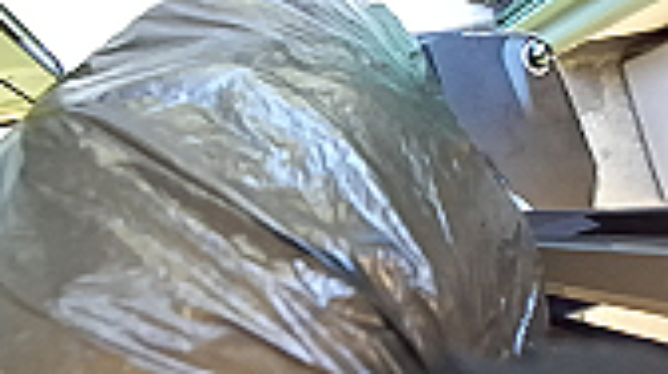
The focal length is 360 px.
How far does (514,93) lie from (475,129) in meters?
0.102

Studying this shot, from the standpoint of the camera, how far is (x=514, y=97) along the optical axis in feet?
1.822

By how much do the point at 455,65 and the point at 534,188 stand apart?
0.711 ft

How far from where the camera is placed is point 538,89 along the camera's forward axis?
0.570 meters

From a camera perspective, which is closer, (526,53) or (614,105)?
(526,53)

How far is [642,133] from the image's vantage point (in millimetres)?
1048

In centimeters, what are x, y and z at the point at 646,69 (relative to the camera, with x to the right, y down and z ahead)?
(87.4, -33.0, 100.7)

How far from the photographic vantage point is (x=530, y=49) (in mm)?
576

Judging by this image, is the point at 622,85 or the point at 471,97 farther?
the point at 622,85

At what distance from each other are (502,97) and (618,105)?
77.5 centimetres

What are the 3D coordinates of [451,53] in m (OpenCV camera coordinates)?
(0.177, -0.202, 0.543)

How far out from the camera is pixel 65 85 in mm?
160

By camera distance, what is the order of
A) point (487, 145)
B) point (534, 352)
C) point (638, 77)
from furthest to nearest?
point (638, 77), point (487, 145), point (534, 352)

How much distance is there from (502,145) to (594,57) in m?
0.808

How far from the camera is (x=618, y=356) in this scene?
10.5cm

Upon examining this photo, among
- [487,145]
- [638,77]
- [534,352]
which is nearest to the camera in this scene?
[534,352]

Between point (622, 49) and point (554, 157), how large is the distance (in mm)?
814

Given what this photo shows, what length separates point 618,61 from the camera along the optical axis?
1.076 meters

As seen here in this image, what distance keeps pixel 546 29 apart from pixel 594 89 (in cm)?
27.8

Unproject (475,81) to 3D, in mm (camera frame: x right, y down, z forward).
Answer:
(214, -160, 545)

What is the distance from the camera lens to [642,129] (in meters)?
1.045

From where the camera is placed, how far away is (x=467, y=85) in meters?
0.539

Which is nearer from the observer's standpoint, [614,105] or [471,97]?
[471,97]
